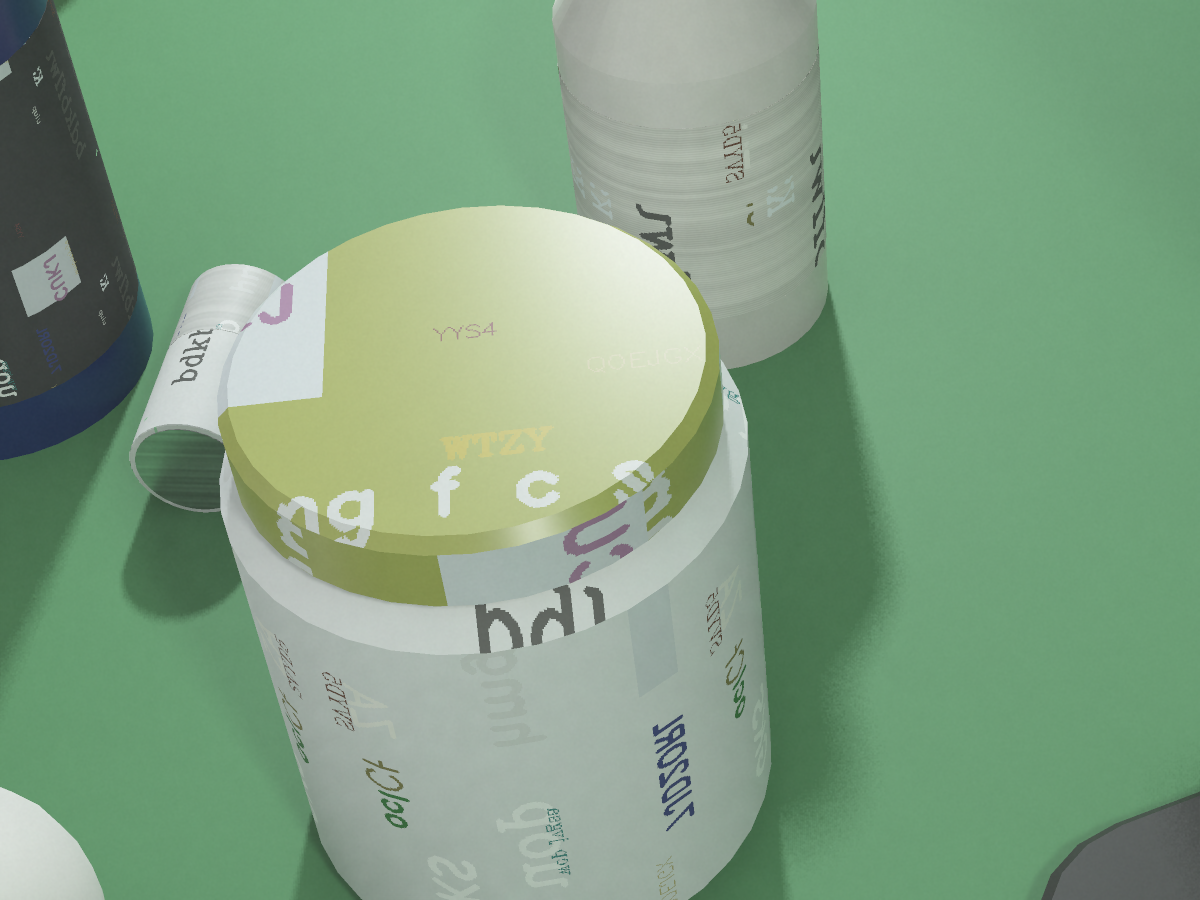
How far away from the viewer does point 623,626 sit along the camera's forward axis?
1.170 ft

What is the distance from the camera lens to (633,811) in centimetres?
38.7

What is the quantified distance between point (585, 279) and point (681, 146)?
101 millimetres

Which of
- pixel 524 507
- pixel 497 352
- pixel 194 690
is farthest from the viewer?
pixel 194 690

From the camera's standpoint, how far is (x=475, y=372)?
0.365 m

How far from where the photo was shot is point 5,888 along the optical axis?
0.374 meters

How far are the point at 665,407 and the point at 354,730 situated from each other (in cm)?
7.2

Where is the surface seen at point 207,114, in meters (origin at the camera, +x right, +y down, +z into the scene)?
(-0.099, -0.084, 0.599)

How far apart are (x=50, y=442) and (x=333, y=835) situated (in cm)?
14.6

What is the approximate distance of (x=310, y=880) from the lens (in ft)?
1.411

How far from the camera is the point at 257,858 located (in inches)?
17.11

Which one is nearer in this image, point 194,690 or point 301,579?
point 301,579

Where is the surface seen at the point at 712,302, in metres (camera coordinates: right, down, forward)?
(0.024, -0.031, 0.500)

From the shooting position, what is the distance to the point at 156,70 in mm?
615

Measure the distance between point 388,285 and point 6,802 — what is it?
105 mm

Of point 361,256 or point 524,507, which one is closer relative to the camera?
point 524,507

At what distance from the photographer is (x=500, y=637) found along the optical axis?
351 millimetres

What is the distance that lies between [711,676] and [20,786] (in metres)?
0.148

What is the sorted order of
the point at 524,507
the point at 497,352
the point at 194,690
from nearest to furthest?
the point at 524,507 → the point at 497,352 → the point at 194,690

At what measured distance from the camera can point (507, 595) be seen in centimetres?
34.8

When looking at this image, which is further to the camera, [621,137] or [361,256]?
[621,137]

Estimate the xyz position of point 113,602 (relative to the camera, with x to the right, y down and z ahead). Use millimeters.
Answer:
(-99, 31, 483)

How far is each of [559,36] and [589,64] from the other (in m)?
0.012
